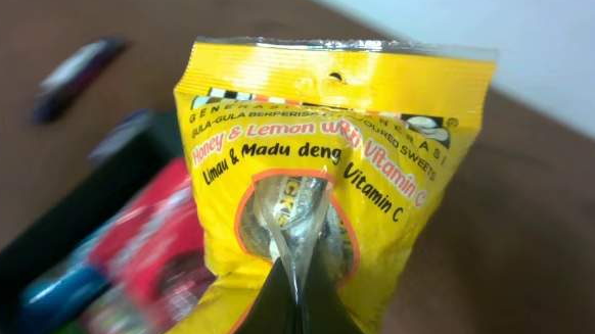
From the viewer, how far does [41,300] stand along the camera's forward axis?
0.856ft

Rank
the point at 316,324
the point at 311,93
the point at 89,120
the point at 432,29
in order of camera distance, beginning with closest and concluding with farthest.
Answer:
the point at 316,324, the point at 311,93, the point at 89,120, the point at 432,29

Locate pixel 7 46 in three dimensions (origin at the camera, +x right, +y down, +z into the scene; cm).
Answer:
(-41.2, -17.1, 45.6)

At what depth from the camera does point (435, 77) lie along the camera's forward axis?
0.354 feet

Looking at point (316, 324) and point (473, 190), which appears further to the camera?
point (473, 190)

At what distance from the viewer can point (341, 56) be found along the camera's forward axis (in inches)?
4.39

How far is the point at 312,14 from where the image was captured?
471 millimetres

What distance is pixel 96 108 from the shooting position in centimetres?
40.2

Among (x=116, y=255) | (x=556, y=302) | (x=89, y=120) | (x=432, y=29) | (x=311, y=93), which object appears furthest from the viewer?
(x=432, y=29)

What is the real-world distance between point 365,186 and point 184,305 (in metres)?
0.213

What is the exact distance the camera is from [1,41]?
461 mm

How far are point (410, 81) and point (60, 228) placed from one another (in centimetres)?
31.2

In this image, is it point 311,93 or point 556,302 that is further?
point 556,302

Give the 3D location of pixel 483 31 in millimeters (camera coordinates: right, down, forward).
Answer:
(221, -162, 391)

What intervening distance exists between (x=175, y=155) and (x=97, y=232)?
0.316 feet

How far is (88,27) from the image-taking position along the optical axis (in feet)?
1.544

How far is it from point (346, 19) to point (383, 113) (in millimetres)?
408

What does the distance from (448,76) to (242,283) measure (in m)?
0.092

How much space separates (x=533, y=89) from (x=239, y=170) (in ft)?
1.438

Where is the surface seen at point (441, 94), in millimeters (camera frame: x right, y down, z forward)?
(47, -24, 107)

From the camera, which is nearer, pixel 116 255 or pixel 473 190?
pixel 116 255

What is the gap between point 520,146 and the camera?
0.366 metres

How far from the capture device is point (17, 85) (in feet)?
1.387
